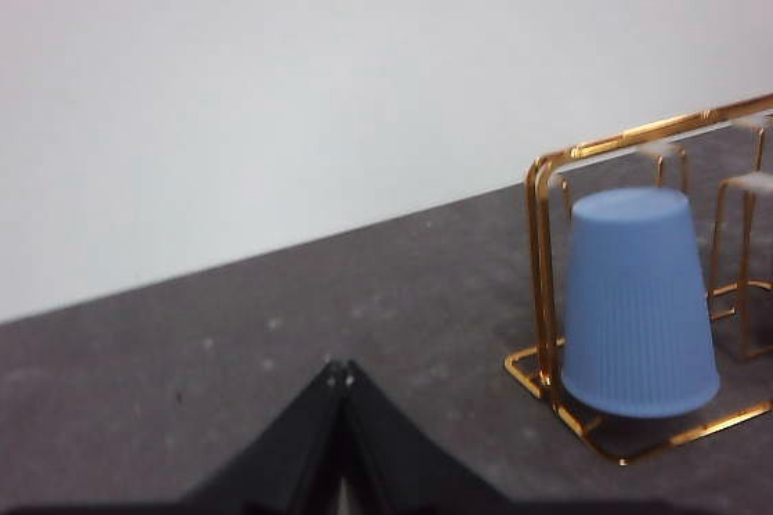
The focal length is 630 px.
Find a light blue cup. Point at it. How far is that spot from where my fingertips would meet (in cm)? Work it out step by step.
Where the fingertips would meet: at (340, 382), depth ≈ 13.3 cm
Light blue cup: at (639, 352), depth ≈ 33.0 cm
Ahead = object depth - fingertip depth = 33.0 - 13.3 = 19.7 cm
Right of the fingertips ≈ 15.6 cm
Down from the fingertips ≈ 2.4 cm
Straight-line distance = sqrt(ahead^2 + right^2 + down^2) = sqrt(19.7^2 + 15.6^2 + 2.4^2) = 25.2 cm
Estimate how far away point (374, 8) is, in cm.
71.9
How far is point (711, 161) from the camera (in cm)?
77.2
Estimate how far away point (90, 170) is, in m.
0.708
